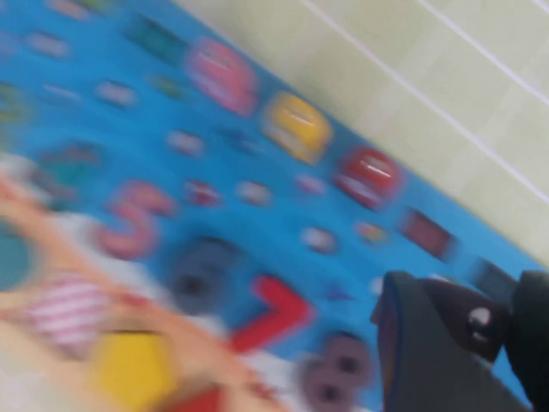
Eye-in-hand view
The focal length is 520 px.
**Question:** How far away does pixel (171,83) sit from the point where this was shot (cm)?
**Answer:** 25cm

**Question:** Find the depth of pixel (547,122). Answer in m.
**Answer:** 0.26m

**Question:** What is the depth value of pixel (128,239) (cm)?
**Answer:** 24cm

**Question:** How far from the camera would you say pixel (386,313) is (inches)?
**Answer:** 4in

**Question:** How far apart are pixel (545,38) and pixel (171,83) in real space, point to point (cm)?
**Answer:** 19cm

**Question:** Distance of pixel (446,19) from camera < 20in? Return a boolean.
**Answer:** True

